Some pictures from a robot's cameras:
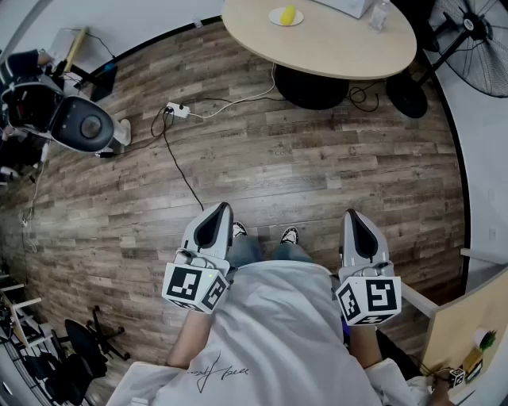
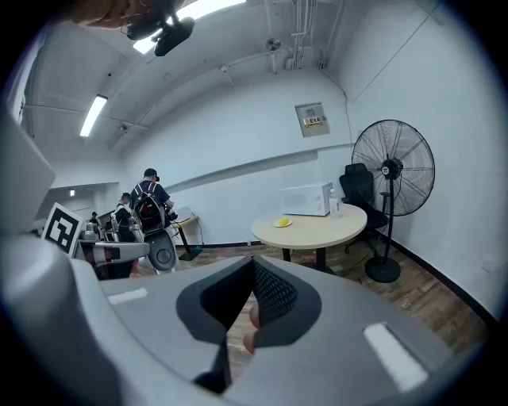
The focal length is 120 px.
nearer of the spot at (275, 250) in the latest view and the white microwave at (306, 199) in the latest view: the white microwave at (306, 199) in the latest view
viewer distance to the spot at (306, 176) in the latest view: 6 feet
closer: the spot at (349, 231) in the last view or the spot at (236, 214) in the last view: the spot at (349, 231) in the last view
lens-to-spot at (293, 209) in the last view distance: 4 feet
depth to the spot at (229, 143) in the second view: 6 feet
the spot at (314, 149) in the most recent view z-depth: 5 feet
